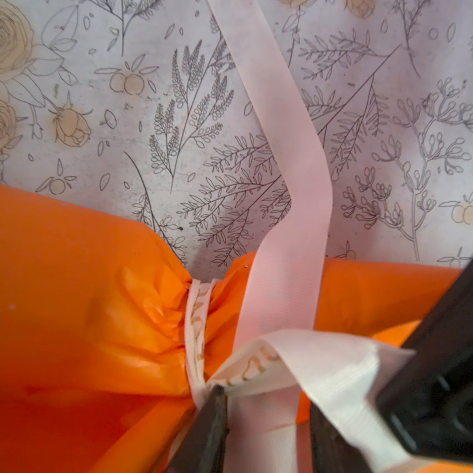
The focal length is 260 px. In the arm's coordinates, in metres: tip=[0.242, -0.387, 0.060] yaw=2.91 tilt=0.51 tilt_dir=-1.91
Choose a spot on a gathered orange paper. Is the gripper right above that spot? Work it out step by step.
Gathered orange paper: pixel (46, 288)
Going straight down, the gripper lands at: (261, 351)
Offset right in the image ≈ -0.068 m
Offset up in the image ≈ 0.039 m
Image right, in the arm's axes = (cos(yaw), sin(yaw)) = (cos(2.91), sin(2.91)) = (-0.973, 0.230)
Image up, in the arm's axes = (-sin(yaw), cos(yaw)) = (-0.230, -0.973)
Move = offset right * image right + offset up * image up = -0.068 * (-0.973, 0.230) + 0.039 * (-0.230, -0.973) = (0.057, -0.054) m
Target = tip + move = (0.242, -0.387) + (0.057, -0.054) = (0.299, -0.441) m
Length of the move = sqrt(0.057^2 + (-0.054)^2) = 0.079 m
Lined up (within 0.02 m)? 0.079 >= 0.02, so no
